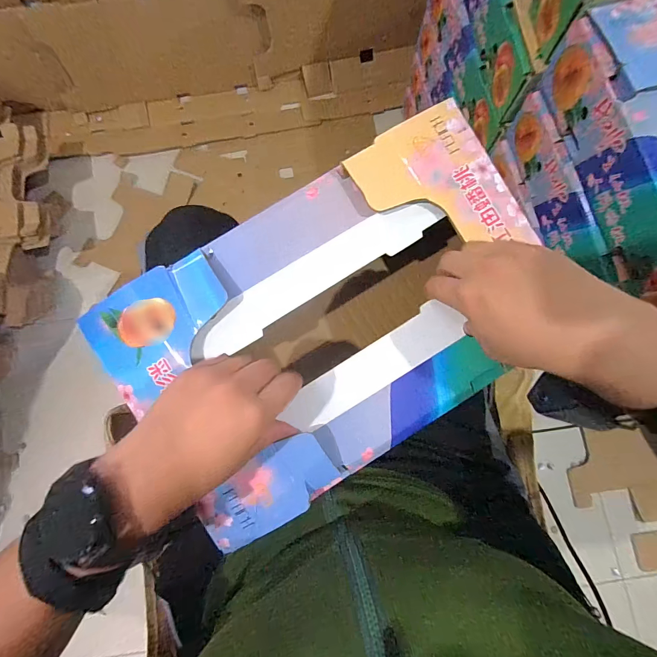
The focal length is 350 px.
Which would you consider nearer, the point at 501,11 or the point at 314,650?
the point at 314,650

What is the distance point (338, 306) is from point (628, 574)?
98.9 cm

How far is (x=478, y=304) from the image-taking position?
251 millimetres

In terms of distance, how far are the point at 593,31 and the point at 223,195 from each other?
84.8 centimetres

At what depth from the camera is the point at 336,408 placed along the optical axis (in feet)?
1.058

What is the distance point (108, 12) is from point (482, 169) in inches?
41.82

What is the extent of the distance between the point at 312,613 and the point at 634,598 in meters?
1.015

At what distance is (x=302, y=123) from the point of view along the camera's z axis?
106.5cm

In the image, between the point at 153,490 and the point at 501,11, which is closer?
the point at 153,490

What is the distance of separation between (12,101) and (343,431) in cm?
129.8

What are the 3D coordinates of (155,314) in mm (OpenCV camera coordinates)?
(-150, -12, 301)

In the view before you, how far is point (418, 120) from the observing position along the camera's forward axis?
331mm

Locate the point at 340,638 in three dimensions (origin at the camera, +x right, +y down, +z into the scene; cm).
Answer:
(0.7, 17.8, 19.8)

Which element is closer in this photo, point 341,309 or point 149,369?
point 149,369

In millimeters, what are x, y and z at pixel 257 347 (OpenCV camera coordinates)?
(-81, 22, 397)

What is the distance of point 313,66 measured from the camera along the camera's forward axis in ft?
3.343

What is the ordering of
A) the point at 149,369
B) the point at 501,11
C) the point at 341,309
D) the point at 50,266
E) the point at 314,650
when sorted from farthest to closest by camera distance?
the point at 50,266
the point at 501,11
the point at 341,309
the point at 149,369
the point at 314,650

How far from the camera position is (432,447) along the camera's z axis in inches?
16.23

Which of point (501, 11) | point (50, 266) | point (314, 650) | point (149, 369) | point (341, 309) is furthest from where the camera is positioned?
point (50, 266)

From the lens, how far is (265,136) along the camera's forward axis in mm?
1051

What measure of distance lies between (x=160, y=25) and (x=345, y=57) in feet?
1.660

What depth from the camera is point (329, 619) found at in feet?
0.678

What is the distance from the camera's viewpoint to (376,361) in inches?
12.92
